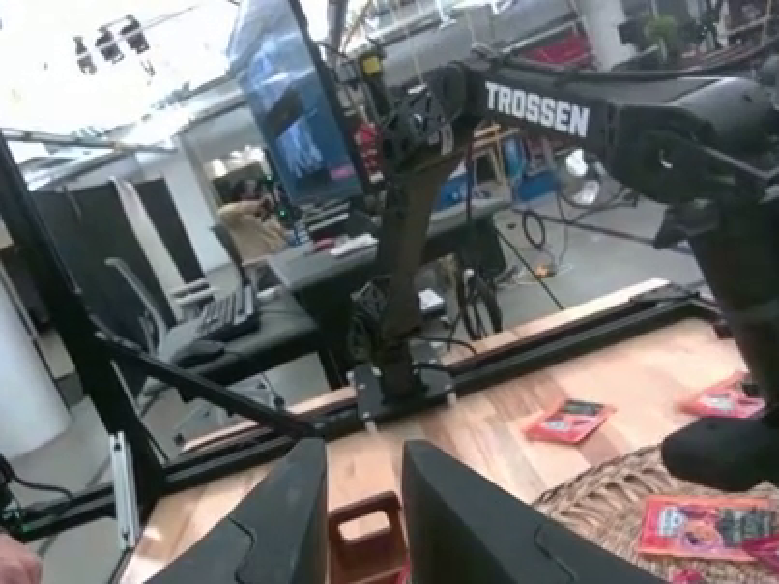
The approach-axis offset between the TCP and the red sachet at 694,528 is 269 mm.
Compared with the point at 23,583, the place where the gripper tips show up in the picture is higher.
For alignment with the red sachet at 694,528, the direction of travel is right.
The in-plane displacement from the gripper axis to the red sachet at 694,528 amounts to 263 mm to the right and 213 mm down.
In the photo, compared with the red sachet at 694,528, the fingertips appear higher.
